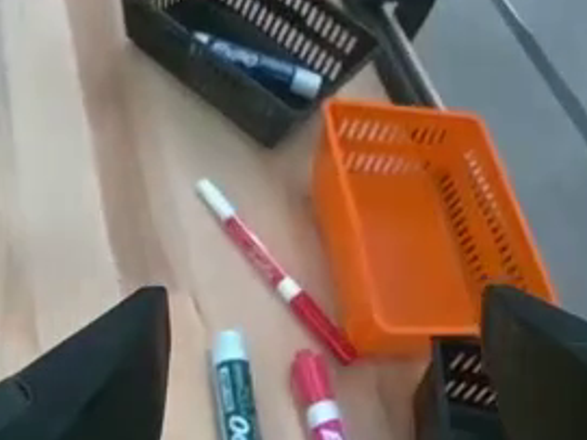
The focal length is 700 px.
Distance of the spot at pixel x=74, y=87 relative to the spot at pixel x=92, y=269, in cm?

13.2cm

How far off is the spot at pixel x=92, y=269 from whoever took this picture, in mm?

369mm

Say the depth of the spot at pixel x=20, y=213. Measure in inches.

14.7in

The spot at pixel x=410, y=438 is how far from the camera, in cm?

37.6cm

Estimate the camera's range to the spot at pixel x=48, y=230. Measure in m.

0.373m

